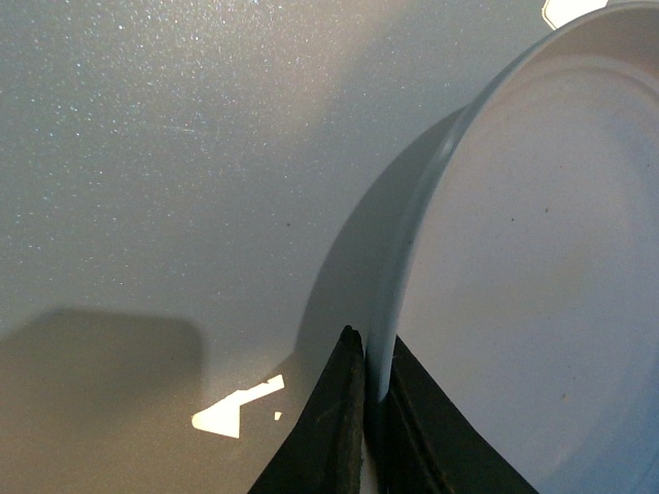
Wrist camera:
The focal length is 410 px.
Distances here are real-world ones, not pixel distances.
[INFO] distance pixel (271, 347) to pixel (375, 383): 4.7 cm
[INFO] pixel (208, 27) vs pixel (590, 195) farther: pixel (590, 195)
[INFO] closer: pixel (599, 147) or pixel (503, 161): pixel (503, 161)
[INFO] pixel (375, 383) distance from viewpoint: 8.2 cm
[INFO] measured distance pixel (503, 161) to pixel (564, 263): 4.9 cm
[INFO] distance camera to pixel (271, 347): 12.1 cm
